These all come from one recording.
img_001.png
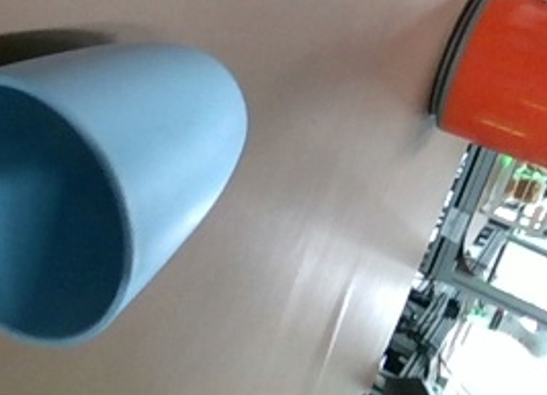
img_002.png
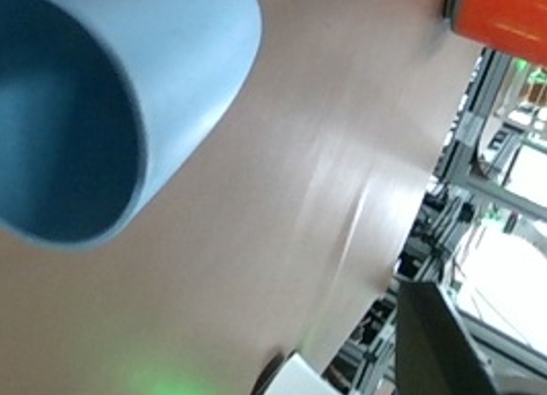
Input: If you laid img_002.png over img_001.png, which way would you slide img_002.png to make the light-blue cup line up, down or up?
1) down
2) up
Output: 1
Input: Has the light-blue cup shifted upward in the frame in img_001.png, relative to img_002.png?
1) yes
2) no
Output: 2
